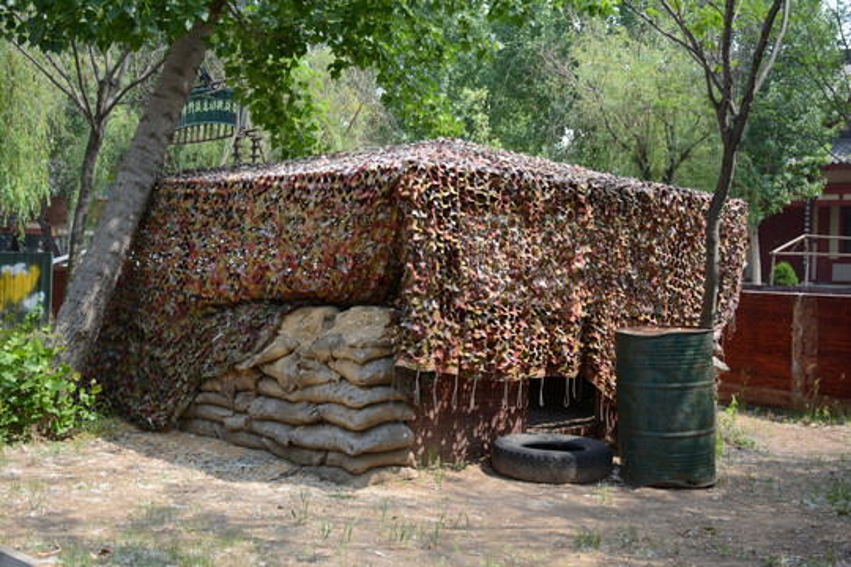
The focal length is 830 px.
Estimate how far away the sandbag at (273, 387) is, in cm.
720.7
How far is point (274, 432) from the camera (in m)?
7.053
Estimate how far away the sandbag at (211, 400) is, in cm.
773.0
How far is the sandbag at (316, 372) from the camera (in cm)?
677.1
